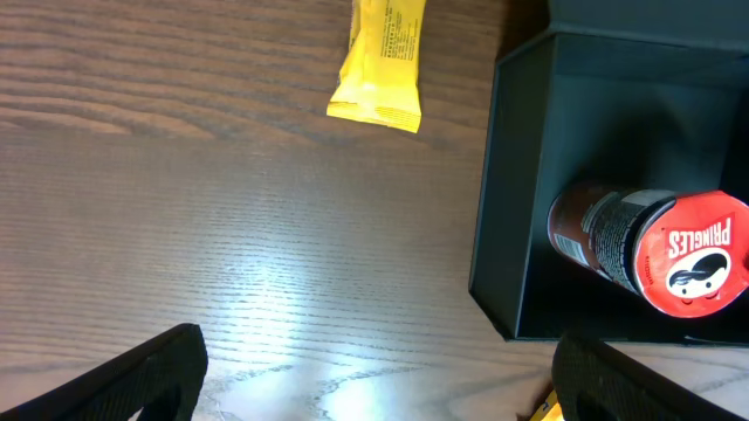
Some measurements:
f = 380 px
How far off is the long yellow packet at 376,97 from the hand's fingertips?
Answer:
197 mm
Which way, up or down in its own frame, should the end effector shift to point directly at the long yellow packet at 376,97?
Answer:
up
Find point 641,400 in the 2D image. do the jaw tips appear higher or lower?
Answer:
higher
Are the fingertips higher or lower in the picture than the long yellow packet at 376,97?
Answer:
lower
